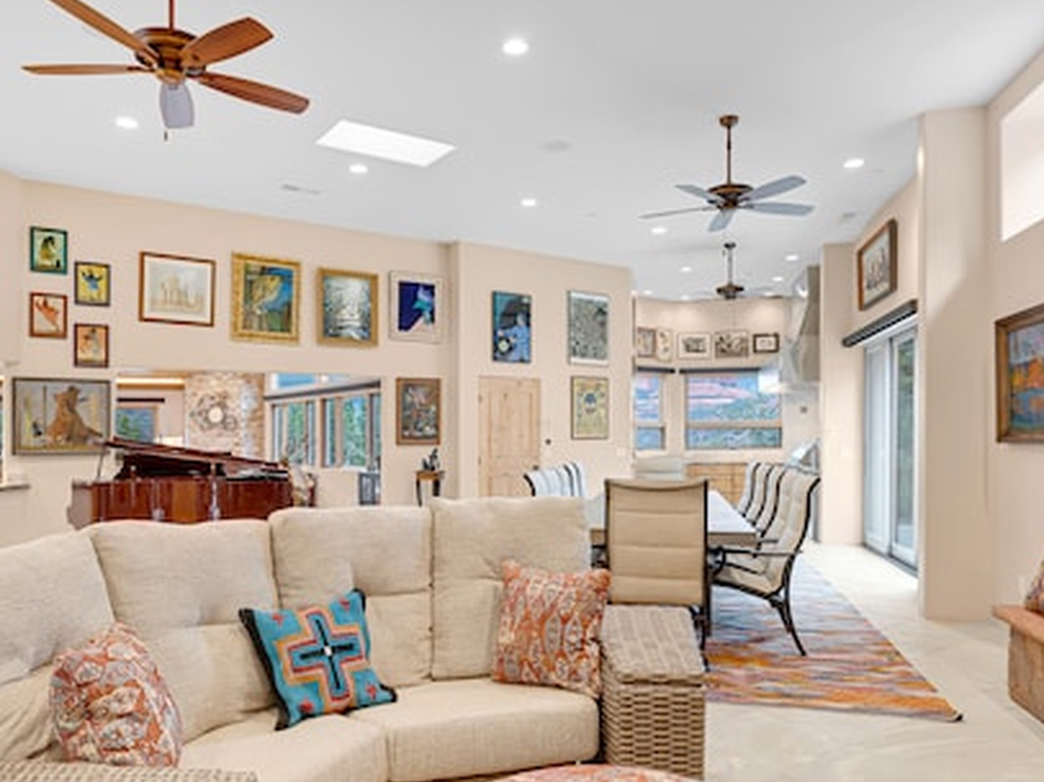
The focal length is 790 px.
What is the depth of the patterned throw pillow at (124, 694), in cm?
167.4
